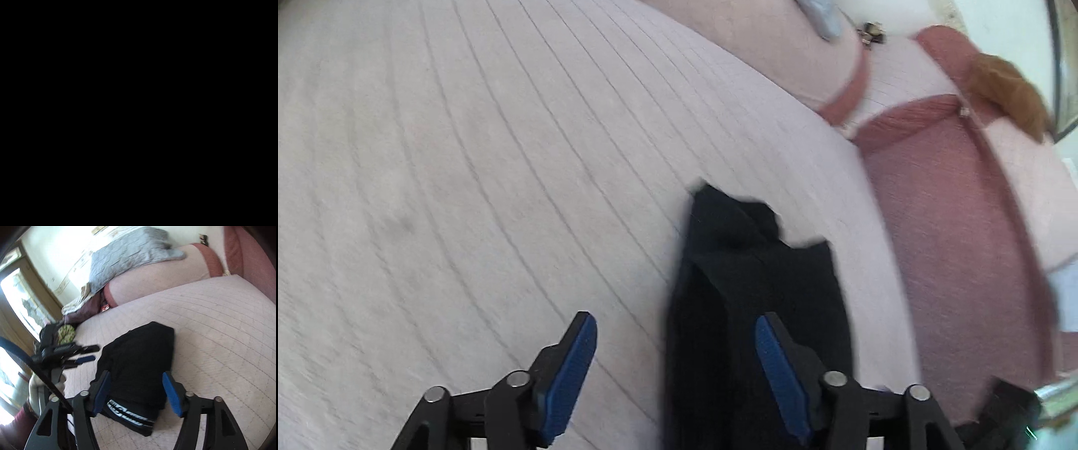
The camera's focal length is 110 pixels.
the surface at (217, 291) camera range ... 10.7 inches
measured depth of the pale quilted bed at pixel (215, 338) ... 7.0 inches
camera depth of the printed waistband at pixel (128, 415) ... 4.9 inches
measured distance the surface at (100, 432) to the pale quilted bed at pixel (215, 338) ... 12.2 inches
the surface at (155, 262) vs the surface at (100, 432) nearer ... the surface at (100, 432)
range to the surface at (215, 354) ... 6.2 inches
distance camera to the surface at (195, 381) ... 5.9 inches
